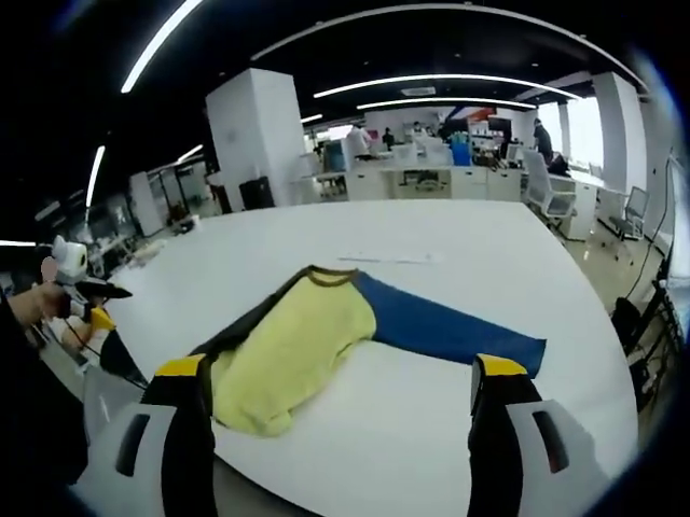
Question: Which one is less deep in the scene, the spot at (453, 191) or the spot at (328, 250)?
1. the spot at (453, 191) 2. the spot at (328, 250)
Answer: 2. the spot at (328, 250)

Question: Is the spot at (348, 329) in excess of 300 millimeters from the lens?
1. No 2. Yes
Answer: 2. Yes

Question: Depth to the spot at (251, 391), please.
1. 297 millimeters 2. 172 millimeters
Answer: 1. 297 millimeters

Question: Estimate depth: the spot at (392, 420).
1. 240 millimeters 2. 395 millimeters
Answer: 1. 240 millimeters

Question: Estimate depth: the spot at (494, 267).
1. 4266 millimeters 2. 2057 millimeters 3. 992 millimeters 4. 478 millimeters
Answer: 4. 478 millimeters

Question: What distance separates the spot at (403, 166) from the camera?
1. 7092 millimeters 2. 12658 millimeters 3. 2226 millimeters 4. 3973 millimeters
Answer: 3. 2226 millimeters

Question: Distance from the spot at (348, 329) to the spot at (453, 191)?
1. 1027 millimeters 2. 227 millimeters 3. 2185 millimeters 4. 483 millimeters
Answer: 3. 2185 millimeters

